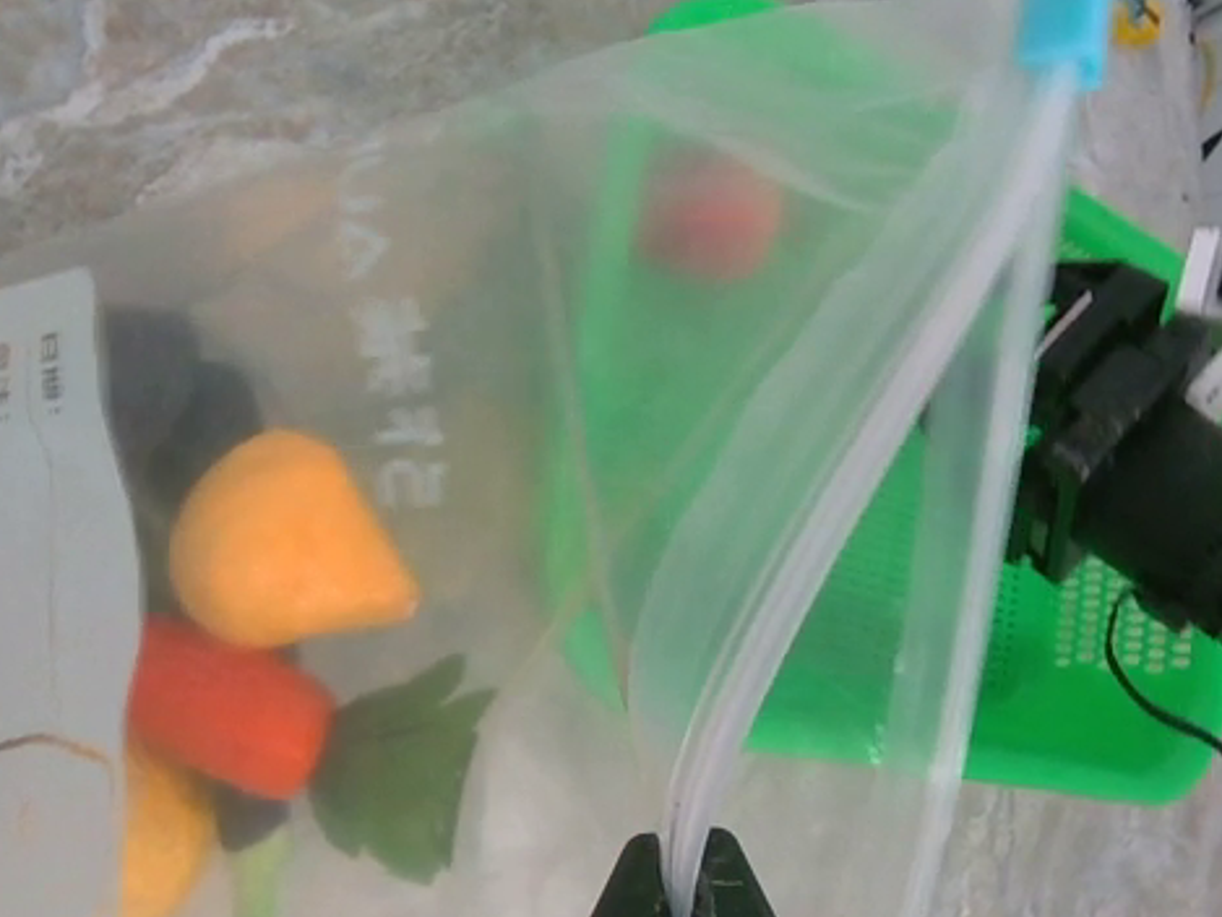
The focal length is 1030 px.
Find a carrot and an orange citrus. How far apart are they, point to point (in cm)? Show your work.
Carrot: pixel (227, 707), depth ≈ 32.6 cm
Orange citrus: pixel (280, 537), depth ≈ 32.8 cm
Difference across the image ≈ 5.7 cm
Depth difference = 32.8 − 32.6 = 0.2 cm
Total distance = √(difference across the image² + depth difference²) = √(5.7² + 0.2²) = 5.7 cm
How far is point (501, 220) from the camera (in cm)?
38.4
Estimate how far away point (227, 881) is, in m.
0.33
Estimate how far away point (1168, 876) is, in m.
0.62
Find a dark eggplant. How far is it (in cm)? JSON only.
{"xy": [175, 386], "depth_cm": 33.7}
